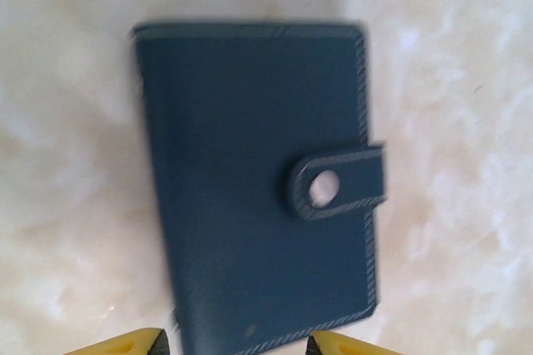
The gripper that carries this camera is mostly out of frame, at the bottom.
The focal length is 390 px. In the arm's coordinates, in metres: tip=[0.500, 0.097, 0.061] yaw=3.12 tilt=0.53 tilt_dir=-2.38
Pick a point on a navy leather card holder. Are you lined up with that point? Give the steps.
Navy leather card holder: at (270, 172)
Spot straight below the gripper: (202, 310)
Gap right in the image ≈ 0.021 m
Gap up in the image ≈ 0.042 m
Image right, in the arm's axes = (cos(yaw), sin(yaw)) = (cos(3.12), sin(3.12)) = (-1.000, 0.022)
Image up, in the arm's axes = (-sin(yaw), cos(yaw)) = (-0.022, -1.000)
Move = gap right × image right + gap up × image up = 0.021 × (-1.000, 0.022) + 0.042 × (-0.022, -1.000) = (-0.022, -0.042) m
Target = tip + move = (0.500, 0.097) + (-0.022, -0.042) = (0.478, 0.055) m
Distance to move = √((-0.022)² + (-0.042)²) = 0.047 m
Lined up (within 0.02 m)? 0.047 ≥ 0.02, so no
